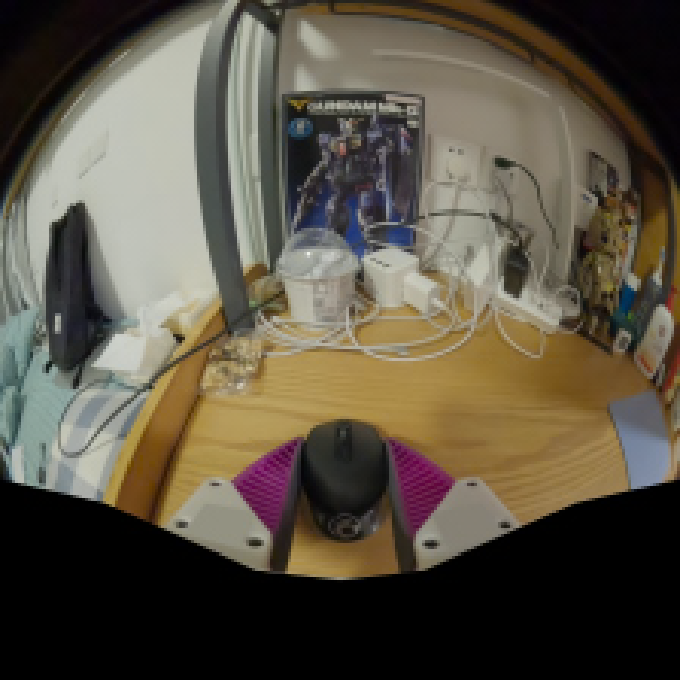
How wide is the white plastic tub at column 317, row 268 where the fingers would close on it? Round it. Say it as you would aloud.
Three inches.

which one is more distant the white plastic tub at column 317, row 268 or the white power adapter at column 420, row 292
The white power adapter.

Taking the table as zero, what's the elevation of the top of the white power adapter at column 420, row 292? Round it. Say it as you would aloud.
Two inches.

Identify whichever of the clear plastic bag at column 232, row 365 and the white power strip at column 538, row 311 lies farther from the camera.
The white power strip.

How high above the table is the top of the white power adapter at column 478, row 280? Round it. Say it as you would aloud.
Three inches.

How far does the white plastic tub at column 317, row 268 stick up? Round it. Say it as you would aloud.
Four inches.

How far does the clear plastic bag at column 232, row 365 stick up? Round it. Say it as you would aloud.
One inch.

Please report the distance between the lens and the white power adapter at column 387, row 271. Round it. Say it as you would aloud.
Thirteen inches.

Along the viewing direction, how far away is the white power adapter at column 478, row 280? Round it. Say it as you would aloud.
Twelve inches.

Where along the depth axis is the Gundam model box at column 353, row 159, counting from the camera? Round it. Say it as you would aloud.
Twelve inches.

